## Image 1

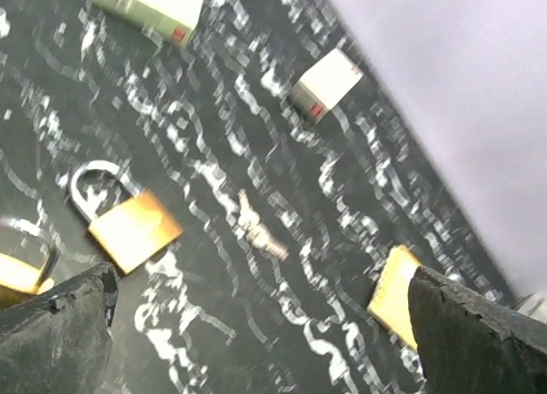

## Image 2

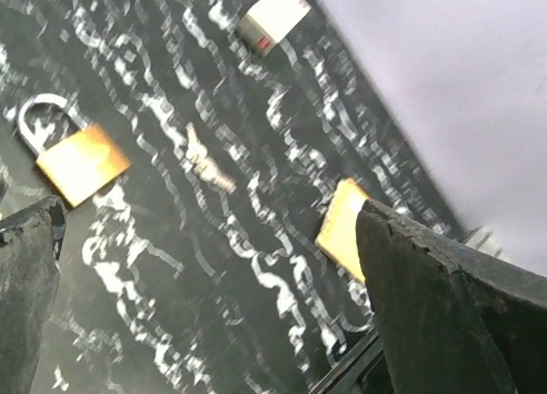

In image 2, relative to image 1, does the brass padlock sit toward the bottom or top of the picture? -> top
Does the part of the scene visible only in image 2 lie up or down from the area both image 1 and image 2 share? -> down
